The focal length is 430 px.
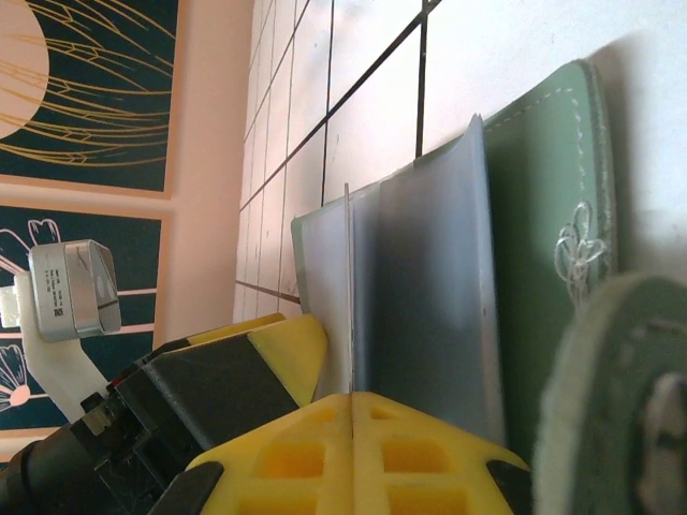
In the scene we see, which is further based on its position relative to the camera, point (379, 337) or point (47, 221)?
point (47, 221)

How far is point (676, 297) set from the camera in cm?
5.7

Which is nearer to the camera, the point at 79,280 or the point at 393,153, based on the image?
the point at 393,153

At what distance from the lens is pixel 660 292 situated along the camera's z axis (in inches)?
2.32

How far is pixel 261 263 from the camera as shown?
1.304ft

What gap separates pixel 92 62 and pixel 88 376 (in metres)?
0.59

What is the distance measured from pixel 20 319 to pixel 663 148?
8.68 inches

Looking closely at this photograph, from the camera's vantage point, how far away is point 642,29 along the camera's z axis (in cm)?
6.5

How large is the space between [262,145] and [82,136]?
0.34 m

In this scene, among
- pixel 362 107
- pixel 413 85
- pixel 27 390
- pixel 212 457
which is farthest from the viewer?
pixel 27 390

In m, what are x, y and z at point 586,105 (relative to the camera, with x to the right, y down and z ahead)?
(0.039, -0.025, 0.068)

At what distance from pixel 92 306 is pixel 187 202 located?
1.604 ft

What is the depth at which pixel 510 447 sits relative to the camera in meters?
0.08

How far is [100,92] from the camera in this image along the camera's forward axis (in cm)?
61.2

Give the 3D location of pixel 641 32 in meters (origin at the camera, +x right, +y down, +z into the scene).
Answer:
(0.046, -0.036, 0.065)

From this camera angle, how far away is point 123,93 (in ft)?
2.04

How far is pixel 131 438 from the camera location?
0.16m
